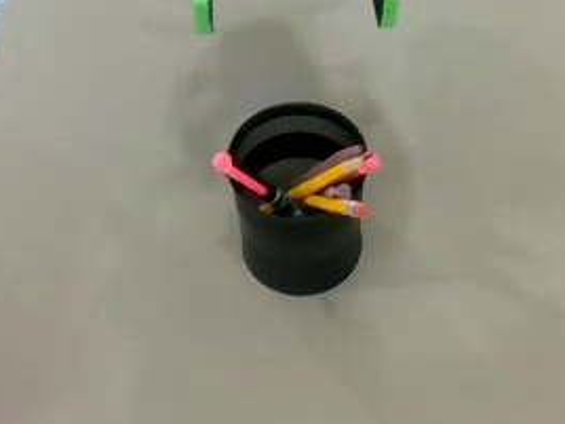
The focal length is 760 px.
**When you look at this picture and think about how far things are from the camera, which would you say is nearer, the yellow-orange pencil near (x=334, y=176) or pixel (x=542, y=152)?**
the yellow-orange pencil near (x=334, y=176)

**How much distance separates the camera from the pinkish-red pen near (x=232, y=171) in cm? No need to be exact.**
43 centimeters

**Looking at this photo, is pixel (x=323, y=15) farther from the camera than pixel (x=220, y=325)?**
yes

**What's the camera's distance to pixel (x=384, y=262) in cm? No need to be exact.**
52 centimeters

